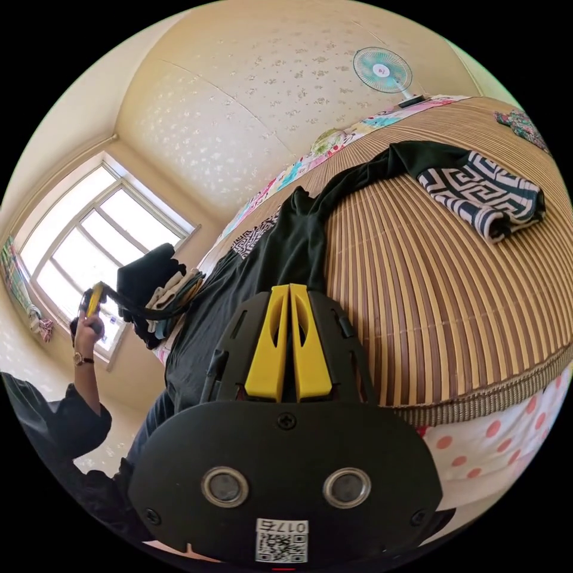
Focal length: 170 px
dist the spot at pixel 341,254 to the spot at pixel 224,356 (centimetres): 15.0
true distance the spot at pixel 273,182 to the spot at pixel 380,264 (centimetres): 159.4
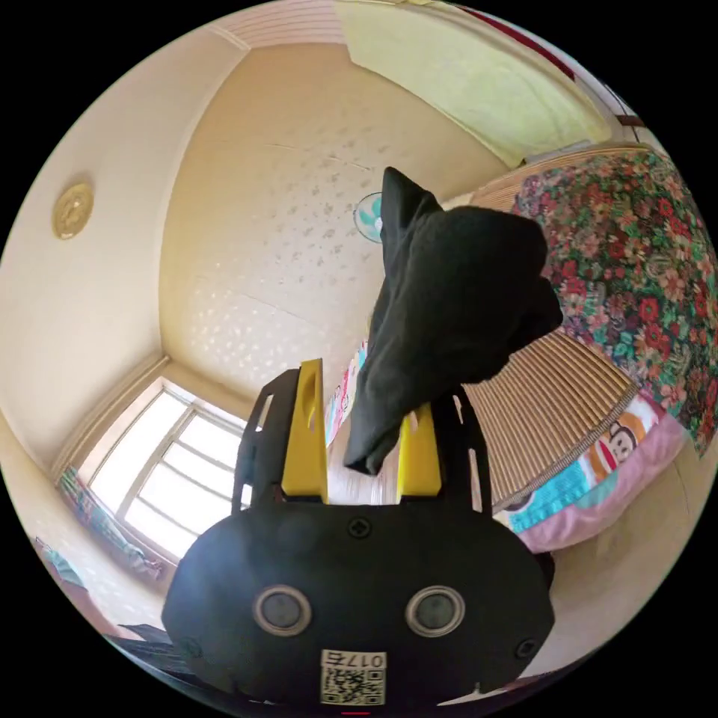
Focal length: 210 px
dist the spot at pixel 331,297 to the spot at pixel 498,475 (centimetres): 178.1
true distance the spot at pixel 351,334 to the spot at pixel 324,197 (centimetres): 123.4
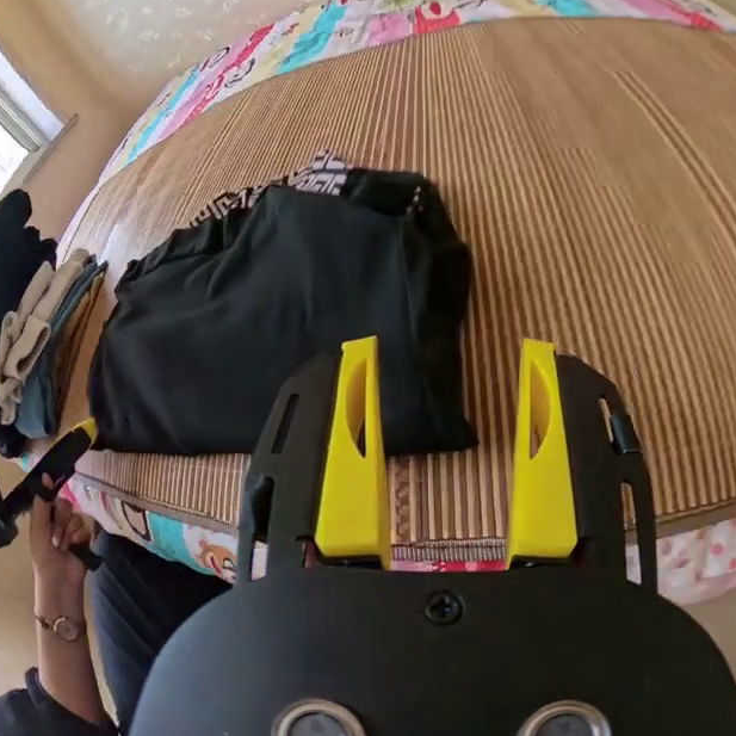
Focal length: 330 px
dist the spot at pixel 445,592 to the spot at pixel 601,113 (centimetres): 48.1
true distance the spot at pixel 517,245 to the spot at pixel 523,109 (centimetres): 23.3
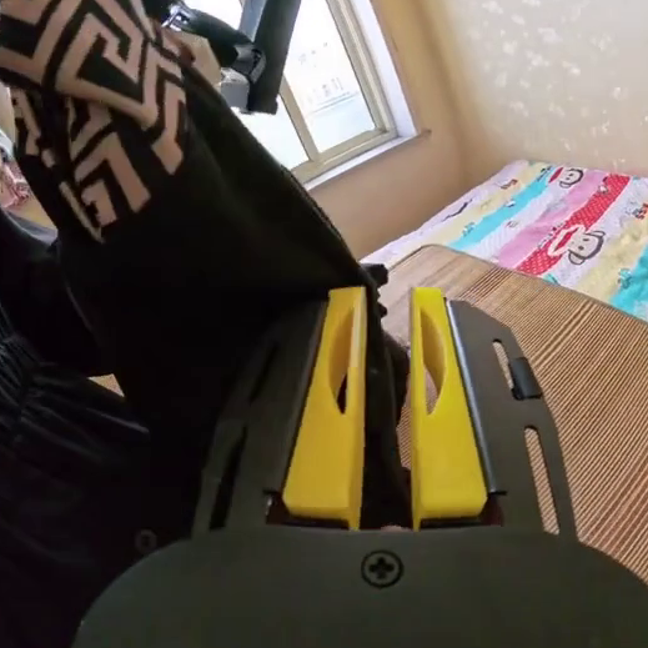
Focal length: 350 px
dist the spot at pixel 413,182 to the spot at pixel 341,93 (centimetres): 72.6
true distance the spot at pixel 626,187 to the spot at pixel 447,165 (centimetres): 113.9
